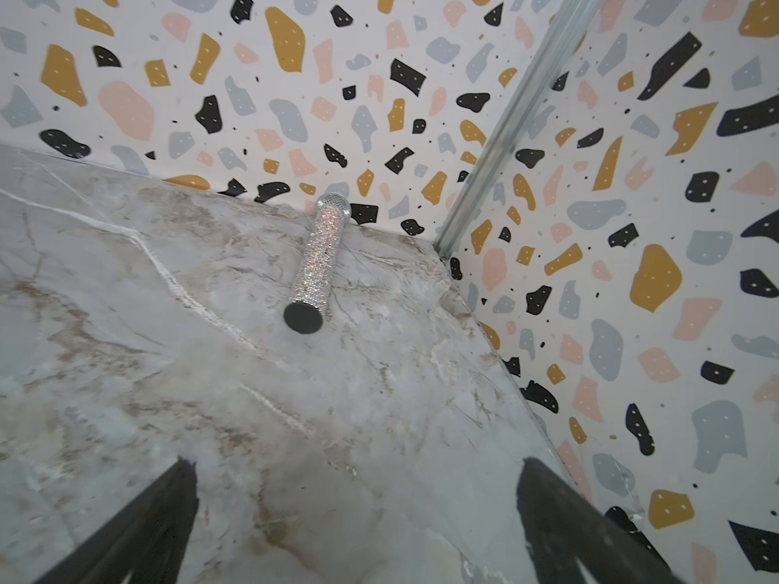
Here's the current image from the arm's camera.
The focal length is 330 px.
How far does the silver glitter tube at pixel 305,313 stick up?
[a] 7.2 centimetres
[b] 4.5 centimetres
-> b
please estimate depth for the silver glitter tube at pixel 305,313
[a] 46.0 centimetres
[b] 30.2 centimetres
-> b
